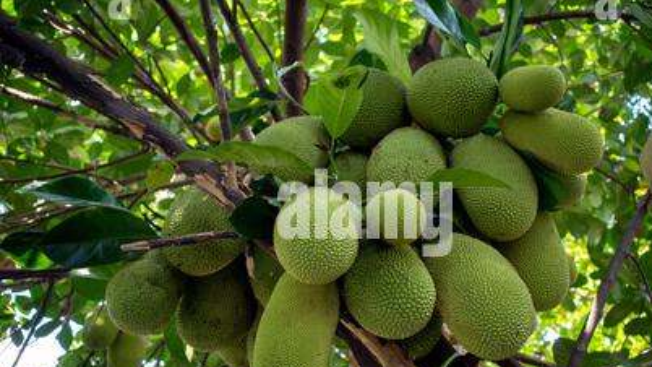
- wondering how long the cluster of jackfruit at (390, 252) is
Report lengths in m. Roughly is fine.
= 1.3
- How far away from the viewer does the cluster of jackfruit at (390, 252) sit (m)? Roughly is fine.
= 2.4
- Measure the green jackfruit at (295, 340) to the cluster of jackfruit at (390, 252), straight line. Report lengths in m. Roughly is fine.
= 0.3
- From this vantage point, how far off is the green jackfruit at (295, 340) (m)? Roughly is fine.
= 2.4
